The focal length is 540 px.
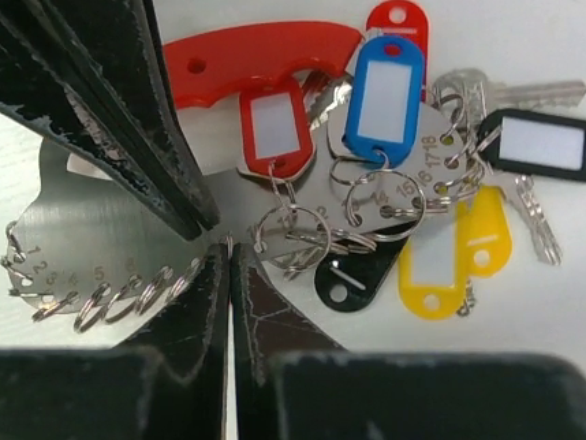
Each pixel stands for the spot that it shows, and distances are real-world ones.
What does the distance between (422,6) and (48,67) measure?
148 millimetres

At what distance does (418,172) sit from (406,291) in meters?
0.044

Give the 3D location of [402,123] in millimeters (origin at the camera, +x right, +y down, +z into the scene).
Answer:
(34, -30, 169)

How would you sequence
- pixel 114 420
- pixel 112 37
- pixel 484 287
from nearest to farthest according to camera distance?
pixel 114 420, pixel 112 37, pixel 484 287

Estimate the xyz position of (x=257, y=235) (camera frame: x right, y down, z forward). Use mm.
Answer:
(-12, 5, 173)

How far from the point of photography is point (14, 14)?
7.7 centimetres

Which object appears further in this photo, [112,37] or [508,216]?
[508,216]

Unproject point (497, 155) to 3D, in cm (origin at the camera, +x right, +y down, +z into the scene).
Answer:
(7.0, -2.2, 18.9)

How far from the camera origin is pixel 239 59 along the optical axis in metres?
0.174

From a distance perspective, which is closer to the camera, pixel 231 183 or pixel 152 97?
pixel 152 97

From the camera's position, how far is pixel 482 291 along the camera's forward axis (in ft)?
0.631

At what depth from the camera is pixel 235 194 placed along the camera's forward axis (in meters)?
0.180

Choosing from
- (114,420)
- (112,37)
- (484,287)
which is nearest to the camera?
(114,420)

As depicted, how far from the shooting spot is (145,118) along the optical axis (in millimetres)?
105

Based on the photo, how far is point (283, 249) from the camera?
17.2 centimetres

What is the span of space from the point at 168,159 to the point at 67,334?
0.106 meters

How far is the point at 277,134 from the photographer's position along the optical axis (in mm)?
173

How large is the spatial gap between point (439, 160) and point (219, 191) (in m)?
0.072

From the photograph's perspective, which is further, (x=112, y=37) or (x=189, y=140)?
(x=189, y=140)

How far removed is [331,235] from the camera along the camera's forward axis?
172mm

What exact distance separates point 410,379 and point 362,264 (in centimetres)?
15.1

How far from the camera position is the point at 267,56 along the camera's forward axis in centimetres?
17.4
